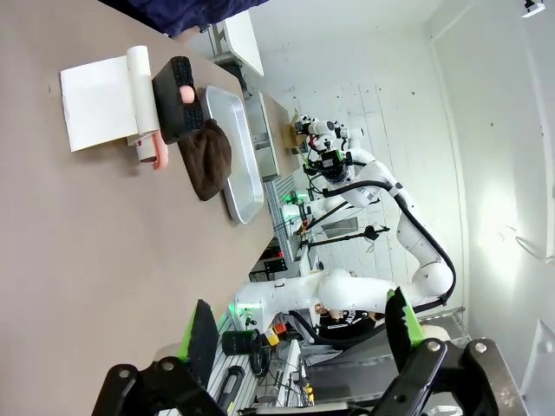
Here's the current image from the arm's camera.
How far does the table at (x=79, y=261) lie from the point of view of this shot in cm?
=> 28.9 cm
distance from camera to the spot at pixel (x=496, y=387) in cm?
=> 6.7 cm
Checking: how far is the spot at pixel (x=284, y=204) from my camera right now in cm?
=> 237.2 cm
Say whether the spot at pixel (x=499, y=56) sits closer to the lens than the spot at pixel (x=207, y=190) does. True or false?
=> false
